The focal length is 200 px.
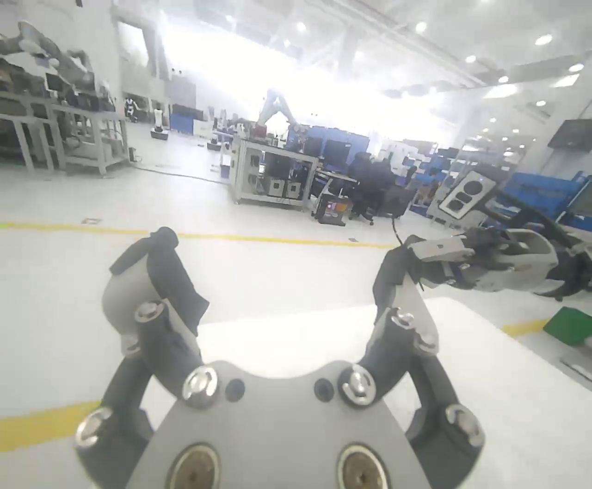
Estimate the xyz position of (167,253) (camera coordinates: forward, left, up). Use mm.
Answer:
(100, 57, -5)

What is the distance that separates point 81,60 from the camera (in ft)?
9.353

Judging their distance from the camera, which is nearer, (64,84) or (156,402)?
(156,402)

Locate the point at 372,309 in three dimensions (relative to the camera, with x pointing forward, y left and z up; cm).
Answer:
(61.4, -26.0, -19.7)

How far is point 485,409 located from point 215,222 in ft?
8.071

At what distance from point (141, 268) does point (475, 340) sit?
821 millimetres

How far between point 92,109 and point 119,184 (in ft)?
3.395

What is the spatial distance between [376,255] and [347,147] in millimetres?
1754

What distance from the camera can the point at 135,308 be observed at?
3.17 inches

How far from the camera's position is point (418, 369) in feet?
0.256

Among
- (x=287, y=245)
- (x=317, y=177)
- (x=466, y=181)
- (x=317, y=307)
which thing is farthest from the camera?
(x=317, y=177)

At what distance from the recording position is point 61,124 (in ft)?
8.676

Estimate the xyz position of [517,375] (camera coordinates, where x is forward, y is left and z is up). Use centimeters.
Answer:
(50.1, -56.6, -32.2)

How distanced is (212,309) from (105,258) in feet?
3.080

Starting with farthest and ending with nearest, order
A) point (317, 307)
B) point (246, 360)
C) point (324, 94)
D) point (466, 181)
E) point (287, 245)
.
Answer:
point (324, 94)
point (287, 245)
point (317, 307)
point (246, 360)
point (466, 181)

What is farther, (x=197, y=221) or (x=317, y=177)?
(x=317, y=177)

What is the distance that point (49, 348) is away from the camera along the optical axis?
930 mm

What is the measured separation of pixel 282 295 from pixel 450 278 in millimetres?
1420

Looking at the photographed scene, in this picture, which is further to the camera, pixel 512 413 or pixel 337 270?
pixel 337 270

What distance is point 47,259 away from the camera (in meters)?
1.397

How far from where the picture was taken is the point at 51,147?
8.572 ft

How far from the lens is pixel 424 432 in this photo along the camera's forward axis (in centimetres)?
6.6

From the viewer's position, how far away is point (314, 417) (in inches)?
2.15
